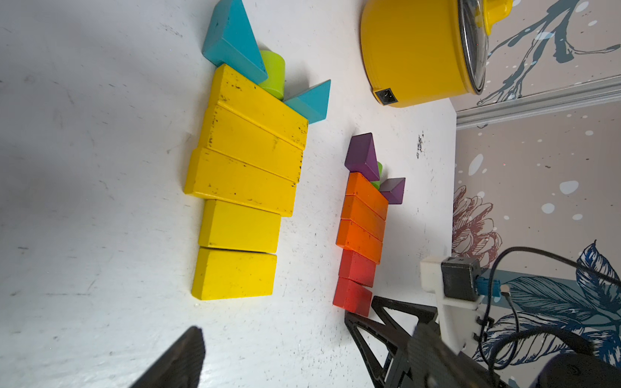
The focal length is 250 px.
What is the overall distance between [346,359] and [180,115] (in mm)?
301

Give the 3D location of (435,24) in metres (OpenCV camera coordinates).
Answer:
(0.135, -0.172, 0.275)

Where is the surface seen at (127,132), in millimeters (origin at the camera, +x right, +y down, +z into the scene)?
(-107, -34, 144)

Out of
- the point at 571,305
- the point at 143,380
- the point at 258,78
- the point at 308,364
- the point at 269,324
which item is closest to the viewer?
the point at 143,380

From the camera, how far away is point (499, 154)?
0.730 metres

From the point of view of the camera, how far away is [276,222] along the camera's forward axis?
207 mm

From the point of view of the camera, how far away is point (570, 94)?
65.2 cm

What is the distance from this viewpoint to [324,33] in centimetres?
28.9

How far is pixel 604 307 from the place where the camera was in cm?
52.1

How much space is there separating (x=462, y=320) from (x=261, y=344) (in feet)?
0.613

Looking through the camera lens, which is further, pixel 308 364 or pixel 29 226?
pixel 308 364

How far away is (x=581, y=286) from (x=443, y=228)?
286 mm

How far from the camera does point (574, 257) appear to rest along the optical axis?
0.569m

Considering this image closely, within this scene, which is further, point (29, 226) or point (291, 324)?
point (291, 324)

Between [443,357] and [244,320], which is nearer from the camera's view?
[443,357]

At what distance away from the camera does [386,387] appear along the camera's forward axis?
0.800 ft

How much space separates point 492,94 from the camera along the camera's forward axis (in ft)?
2.362

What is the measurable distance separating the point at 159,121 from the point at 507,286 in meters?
0.801

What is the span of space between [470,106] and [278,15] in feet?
2.508

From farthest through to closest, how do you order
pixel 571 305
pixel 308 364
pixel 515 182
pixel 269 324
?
1. pixel 515 182
2. pixel 571 305
3. pixel 308 364
4. pixel 269 324

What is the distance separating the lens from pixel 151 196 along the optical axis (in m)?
0.152

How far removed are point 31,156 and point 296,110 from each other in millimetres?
171

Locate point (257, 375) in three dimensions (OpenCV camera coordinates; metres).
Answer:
(-0.044, 0.139, 0.206)
